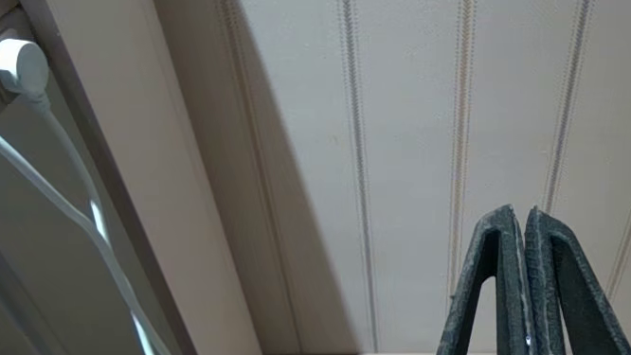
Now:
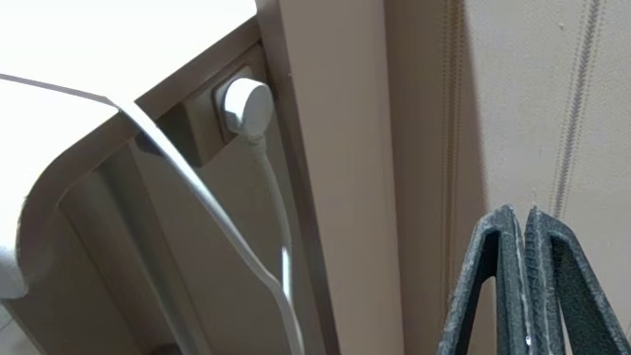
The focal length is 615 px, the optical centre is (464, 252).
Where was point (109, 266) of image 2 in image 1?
out of view
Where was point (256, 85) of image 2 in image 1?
[24, 44]
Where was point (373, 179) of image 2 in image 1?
[176, 144]
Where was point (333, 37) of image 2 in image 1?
[98, 2]
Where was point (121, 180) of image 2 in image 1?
out of view
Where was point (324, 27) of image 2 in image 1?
out of view
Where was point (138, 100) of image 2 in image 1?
out of view
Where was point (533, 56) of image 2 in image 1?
[300, 6]
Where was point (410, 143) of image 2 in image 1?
[207, 109]
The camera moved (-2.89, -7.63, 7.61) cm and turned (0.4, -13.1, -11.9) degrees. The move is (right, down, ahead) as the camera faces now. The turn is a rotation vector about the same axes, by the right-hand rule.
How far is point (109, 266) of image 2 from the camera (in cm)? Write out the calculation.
Same point in image 1: out of view, so can't triangulate
Estimated depth ≈ 91.8 cm
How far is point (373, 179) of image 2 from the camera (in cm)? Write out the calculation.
Same point in image 1: (176, 144)
Lens distortion: small
Corrected for the turn = (176, 144) rotated by (-0.4, 13.1, 11.9) degrees = (358, 117)
Parallax in y = 117 − 179 = -62 px
Pixels from centre = 117 − 252 = -135 px
Depth = (focal length × move down − pixels from centre × move ahead) / parallax = (615 × (-7.63) − (-135) × 7.61) / (-62) = (-4692.45 − (-1027.35)) / (-62) = -3665.1 / (-62) = 59.1 cm
